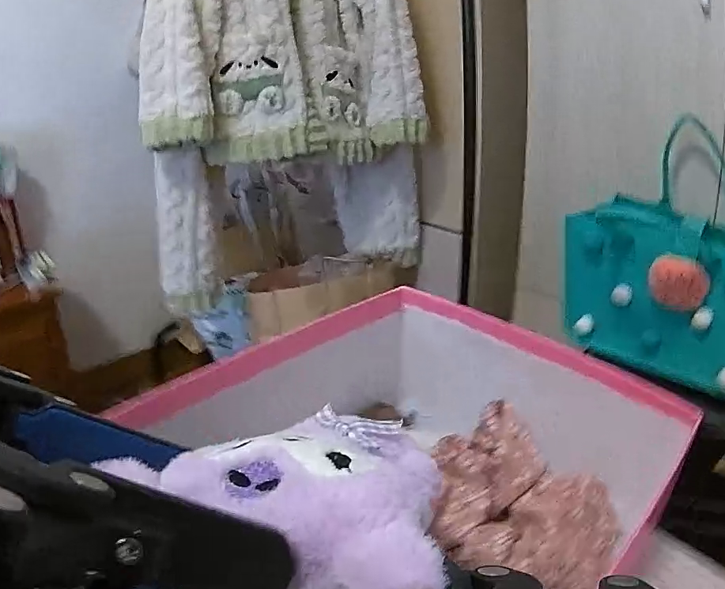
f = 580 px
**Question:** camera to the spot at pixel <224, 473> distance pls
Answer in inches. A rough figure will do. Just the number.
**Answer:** 5

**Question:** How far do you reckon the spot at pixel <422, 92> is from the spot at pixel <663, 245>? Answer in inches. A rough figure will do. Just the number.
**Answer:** 24

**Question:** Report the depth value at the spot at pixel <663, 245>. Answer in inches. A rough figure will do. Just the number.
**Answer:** 28

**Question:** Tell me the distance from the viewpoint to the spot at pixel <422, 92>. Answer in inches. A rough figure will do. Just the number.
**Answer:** 45

